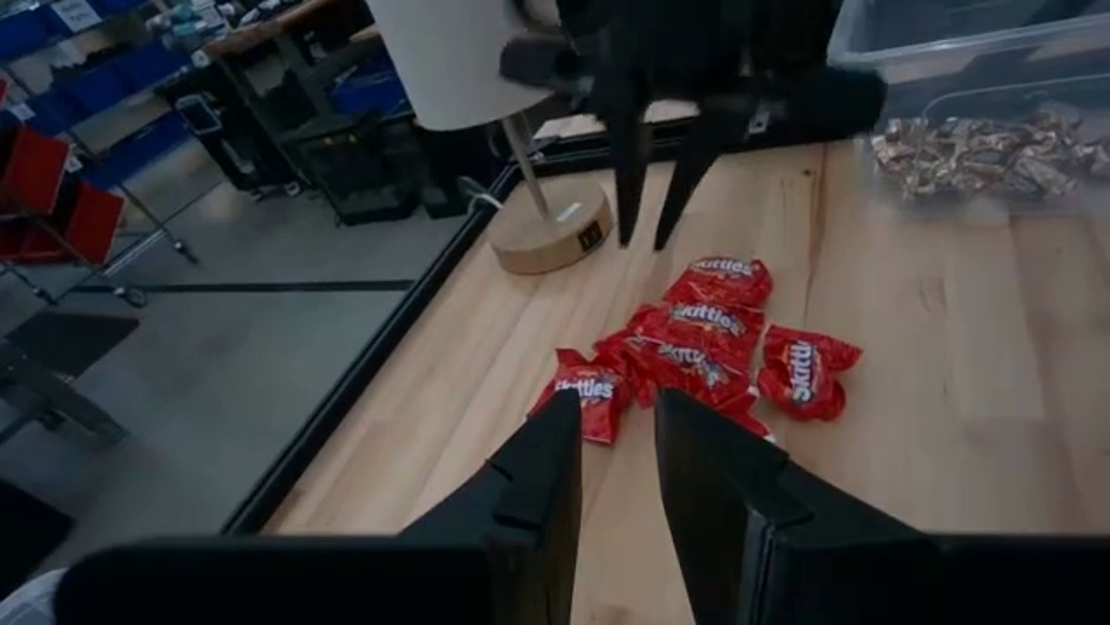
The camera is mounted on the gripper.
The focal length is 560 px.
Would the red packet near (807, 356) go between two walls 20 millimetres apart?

Nope.

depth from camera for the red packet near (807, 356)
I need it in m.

0.374

